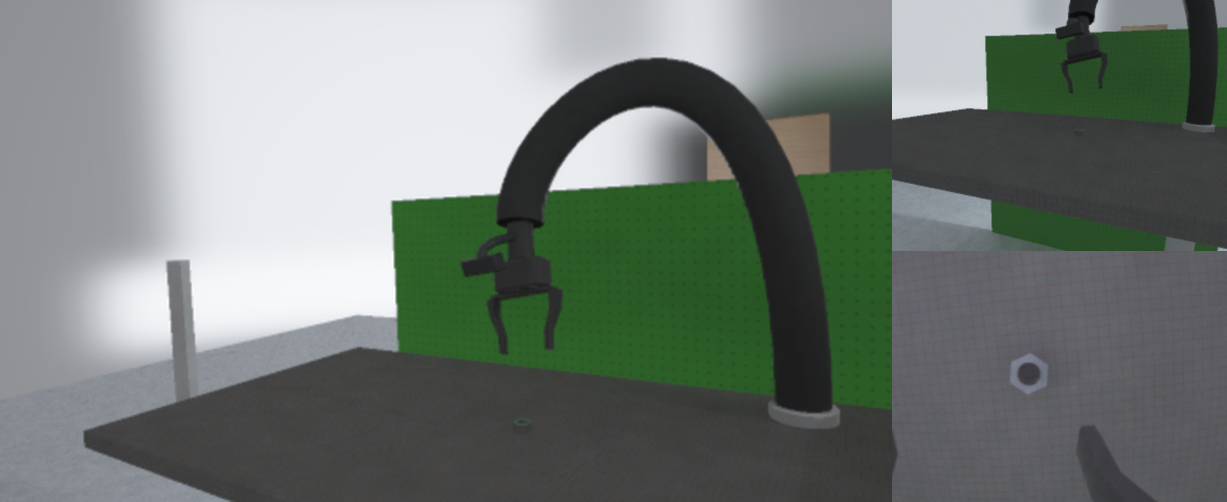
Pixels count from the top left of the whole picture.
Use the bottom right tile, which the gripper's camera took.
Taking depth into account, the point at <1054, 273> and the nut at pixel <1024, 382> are 3.2 inches apart.
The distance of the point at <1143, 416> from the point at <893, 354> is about 7.9 inches.
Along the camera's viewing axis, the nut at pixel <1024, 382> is 9.4 inches out.
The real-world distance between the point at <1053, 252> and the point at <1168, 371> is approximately 4.8 inches.
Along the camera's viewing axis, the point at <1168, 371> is 9.8 inches out.
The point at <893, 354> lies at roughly 9.4 inches from the camera.
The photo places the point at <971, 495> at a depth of 10.7 inches.
